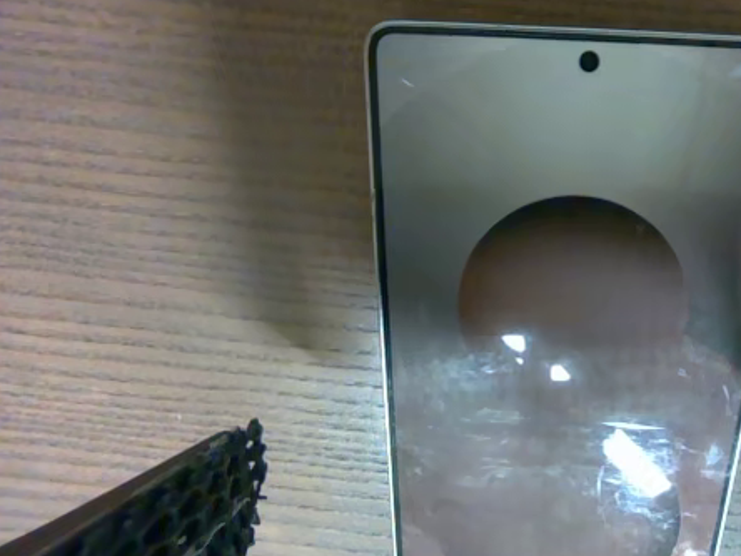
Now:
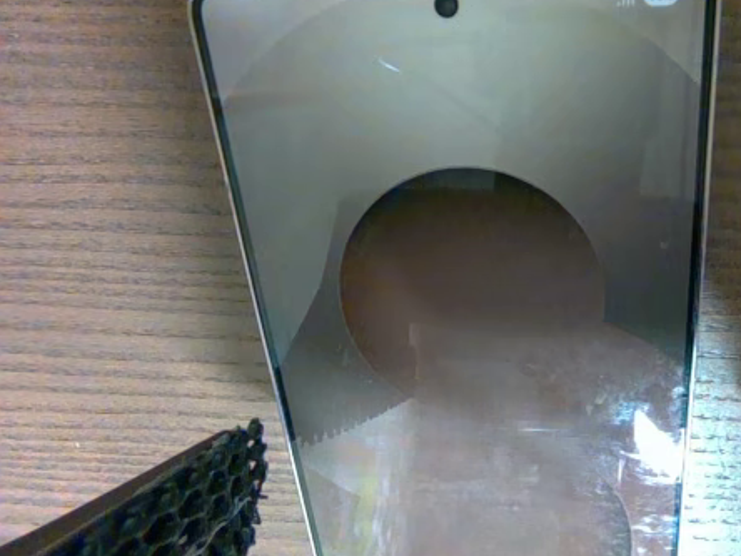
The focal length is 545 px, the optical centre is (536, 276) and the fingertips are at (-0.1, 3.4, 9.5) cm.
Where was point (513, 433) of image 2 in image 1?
[589, 425]
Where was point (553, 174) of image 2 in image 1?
[658, 209]
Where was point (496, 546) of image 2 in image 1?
[559, 528]
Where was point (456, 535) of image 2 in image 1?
[524, 514]
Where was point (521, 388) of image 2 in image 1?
[602, 386]
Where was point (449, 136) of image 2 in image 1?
[576, 169]
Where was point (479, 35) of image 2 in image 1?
[614, 89]
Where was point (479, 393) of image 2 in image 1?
[565, 389]
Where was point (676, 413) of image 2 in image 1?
[733, 417]
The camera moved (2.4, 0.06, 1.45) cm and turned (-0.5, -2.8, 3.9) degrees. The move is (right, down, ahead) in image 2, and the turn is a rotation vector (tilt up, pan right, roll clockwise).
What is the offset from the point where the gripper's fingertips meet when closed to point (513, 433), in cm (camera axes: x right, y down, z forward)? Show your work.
In image 1: (589, 425)
Lens distortion: small
Without the rotation = (589, 425) rotated by (0.5, 2.8, -3.9) degrees = (626, 416)
Disparity in x = 626 - 513 = 113 px
Pixels from centre = 626 - 536 = 90 px
Depth = (focal length · move right - pixels from centre · move ahead) / disparity = (545 · 2.4 - 90 · 1.45) / 113 = (1308 - 130.5) / 113 = 1177.5 / 113 = 10.4 cm
Right of the camera = (x - centre x) · depth / focal length = (513 - 536) · 10.4 / 545 = -0.4 cm
Down from the camera = (y - centre y) · depth / focal length = (433 - 276) · 10.4 / 545 = 3.0 cm
Offset = (right, down, depth) - fingertips = (-0.4, 3.0, 10.4) - (-0.1, 3.4, 9.5) = (-0.3, -0.4, 0.9) cm
Would the fingertips close on that exact spot? maybe
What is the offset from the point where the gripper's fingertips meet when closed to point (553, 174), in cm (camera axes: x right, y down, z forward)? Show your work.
In image 1: (658, 209)
Lens distortion: small
Without the rotation = (658, 209) rotated by (0.5, 2.8, -3.9) degrees = (681, 194)
Disparity in x = 681 - 553 = 128 px
Pixels from centre = 681 - 536 = 145 px
Depth = (focal length · move right - pixels from centre · move ahead) / disparity = (545 · 2.4 - 145 · 1.45) / 128 = (1308 - 210.25) / 128 = 1097.75 / 128 = 8.6 cm
Right of the camera = (x - centre x) · depth / focal length = (553 - 536) · 8.6 / 545 = 0.3 cm
Down from the camera = (y - centre y) · depth / focal length = (174 - 276) · 8.6 / 545 = -1.6 cm
Offset = (right, down, depth) - fingertips = (0.3, -1.6, 8.6) - (-0.1, 3.4, 9.5) = (0.4, -5.0, -0.9) cm
Would the fingertips close on that exact spot? no
